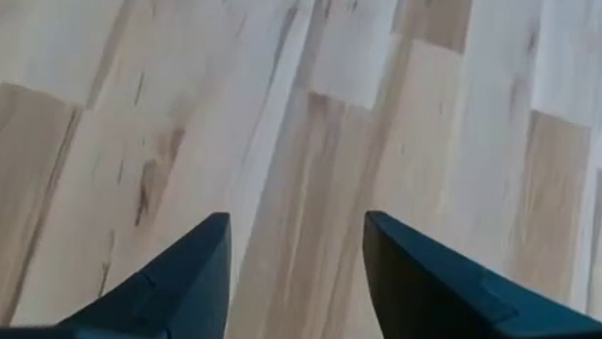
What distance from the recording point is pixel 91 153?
0.665 ft

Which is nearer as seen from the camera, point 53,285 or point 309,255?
point 53,285

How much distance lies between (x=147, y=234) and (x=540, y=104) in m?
0.22

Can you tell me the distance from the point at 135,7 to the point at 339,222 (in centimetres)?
14.6

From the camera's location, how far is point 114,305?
0.06m

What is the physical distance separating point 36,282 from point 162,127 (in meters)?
0.09

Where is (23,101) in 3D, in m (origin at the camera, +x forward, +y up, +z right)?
(0.199, 0.031, -0.127)

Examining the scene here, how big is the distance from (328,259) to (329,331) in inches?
1.24

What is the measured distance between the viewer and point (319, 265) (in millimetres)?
219

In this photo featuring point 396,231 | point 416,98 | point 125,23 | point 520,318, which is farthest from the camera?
point 416,98

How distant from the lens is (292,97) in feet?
0.76

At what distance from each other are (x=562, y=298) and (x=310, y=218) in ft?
0.44

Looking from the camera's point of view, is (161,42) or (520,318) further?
(161,42)

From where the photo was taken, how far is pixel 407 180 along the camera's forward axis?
0.24 meters

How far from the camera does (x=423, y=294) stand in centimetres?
7.9

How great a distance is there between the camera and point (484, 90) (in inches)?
10.28

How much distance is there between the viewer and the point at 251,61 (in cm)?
23.0

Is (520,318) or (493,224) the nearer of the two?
(520,318)

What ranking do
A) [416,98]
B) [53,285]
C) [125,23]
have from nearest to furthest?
[53,285] → [125,23] → [416,98]

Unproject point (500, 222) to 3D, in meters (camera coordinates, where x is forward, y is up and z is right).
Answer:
(0.248, -0.027, 0.101)

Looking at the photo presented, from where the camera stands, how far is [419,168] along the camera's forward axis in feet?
0.80

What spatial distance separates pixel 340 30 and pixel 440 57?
0.188 feet

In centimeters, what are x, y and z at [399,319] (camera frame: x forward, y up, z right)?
(8.9, -2.8, 1.8)
